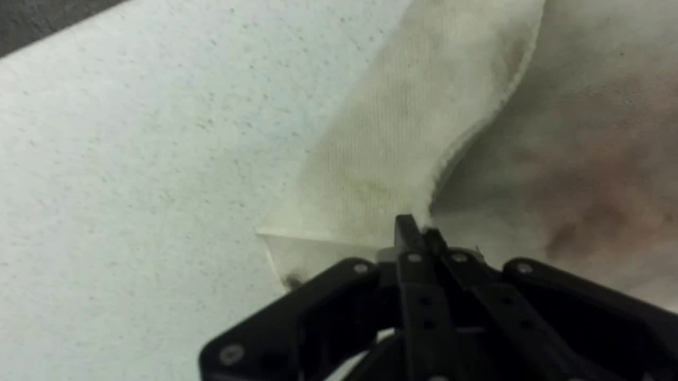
What's the camera depth reading for the spot at (29, 89) (centimetres)? Just the number.
21.8

Quick one: the spot at (163, 156) or the spot at (405, 342), which is farther out from the camera?
spot at (163, 156)

ok so the spot at (351, 238) and the spot at (216, 352), which one is further away from the camera in this shot
spot at (351, 238)

Is the spot at (531, 333) farther from the camera than the spot at (246, 184), or is it the other way around?
spot at (246, 184)

dist the spot at (163, 156) to the spot at (351, 238) (centimetres)? Just the number.
12.2

